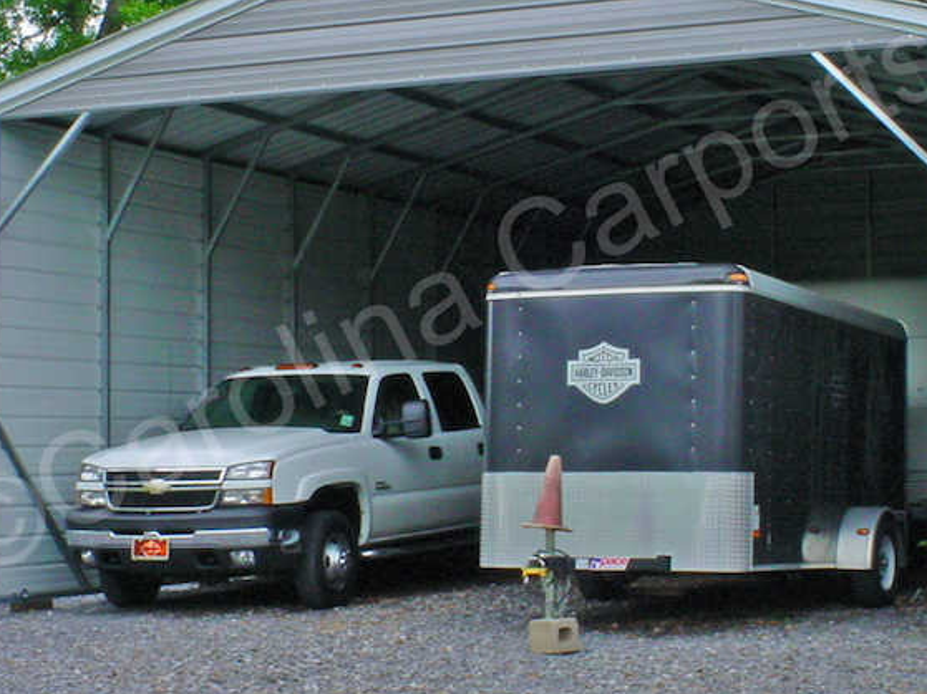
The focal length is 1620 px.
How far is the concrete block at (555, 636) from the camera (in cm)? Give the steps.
Edges: (528, 635), (579, 635)
Physical span ≈ 32.9 cm
Span in pixels = 579 - 528 = 51 px
Depth = focal length × physical span / span in pixels = 1620 × 32.9 / 51 = 1045.1 cm
